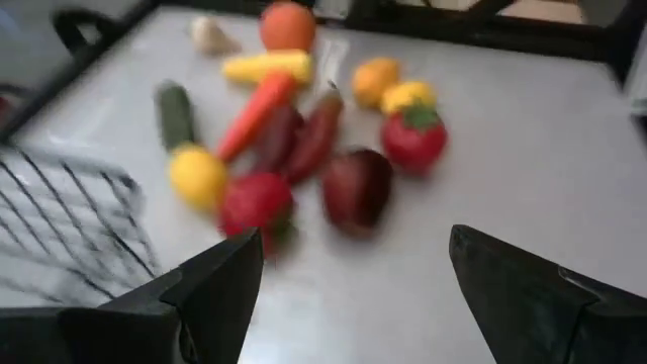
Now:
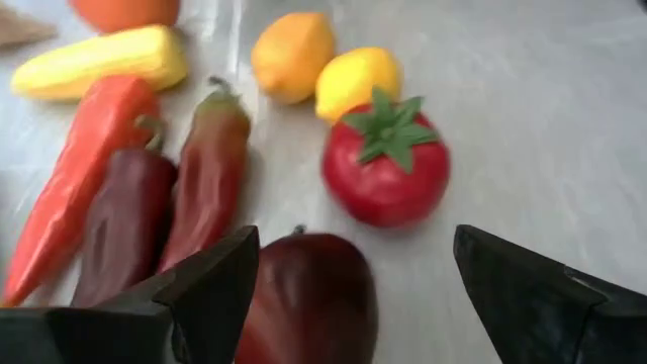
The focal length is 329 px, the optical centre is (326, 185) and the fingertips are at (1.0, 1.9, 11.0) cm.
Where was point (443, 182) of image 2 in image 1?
[442, 145]
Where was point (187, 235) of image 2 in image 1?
[304, 152]
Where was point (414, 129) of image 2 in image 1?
[430, 118]
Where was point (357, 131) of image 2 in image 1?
[402, 115]
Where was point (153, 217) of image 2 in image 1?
[288, 140]
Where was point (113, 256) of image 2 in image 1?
[267, 152]
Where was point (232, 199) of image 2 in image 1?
[329, 142]
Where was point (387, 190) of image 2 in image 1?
[411, 144]
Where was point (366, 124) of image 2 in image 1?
[407, 112]
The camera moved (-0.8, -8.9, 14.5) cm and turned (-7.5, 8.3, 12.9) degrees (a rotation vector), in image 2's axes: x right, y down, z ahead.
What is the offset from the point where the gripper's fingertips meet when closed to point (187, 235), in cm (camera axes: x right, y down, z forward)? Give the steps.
Match in image 1: (304, 152)
Lens distortion: small
Corrected for the turn = (304, 152) rotated by (7.5, -8.3, -12.9) degrees = (242, 118)
Disparity in y = 118 - 235 = -117 px
Pixels from centre = 118 - 185 = -67 px
Depth = (focal length · move down - pixels from centre · move ahead) / disparity = (329 · (-8.9) - (-67) · 14.5) / (-117) = (-2928.1 - (-971.5)) / (-117) = -1956.6 / (-117) = 16.7 cm
Right of the camera = (x - centre x) · depth / focal length = (187 - 326) · 16.7 / 329 = -7.1 cm
Down from the camera = (y - centre y) · depth / focal length = (235 - 185) · 16.7 / 329 = 2.5 cm
Offset = (right, down, depth) - fingertips = (-7.1, 2.5, 16.7) - (1.0, 1.9, 11.0) = (-8.1, 0.6, 5.7) cm
Between the fingers? no
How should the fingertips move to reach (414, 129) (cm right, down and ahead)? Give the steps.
Match in image 1: (430, 118)
Lens distortion: small
Corrected for the turn = (430, 118) rotated by (7.5, -8.3, -12.9) degrees = (361, 58)
Disparity in y = 58 - 129 = -71 px
Pixels from centre = 58 - 185 = -127 px
Depth = (focal length · move down - pixels from centre · move ahead) / disparity = (329 · (-8.9) - (-127) · 14.5) / (-71) = (-2928.1 - (-1841.5)) / (-71) = -1086.6 / (-71) = 15.3 cm
Right of the camera = (x - centre x) · depth / focal length = (414 - 326) · 15.3 / 329 = 4.1 cm
Down from the camera = (y - centre y) · depth / focal length = (129 - 185) · 15.3 / 329 = -2.6 cm
Offset = (right, down, depth) - fingertips = (4.1, -2.6, 15.3) - (1.0, 1.9, 11.0) = (3.1, -4.5, 4.3) cm
Between the fingers? no
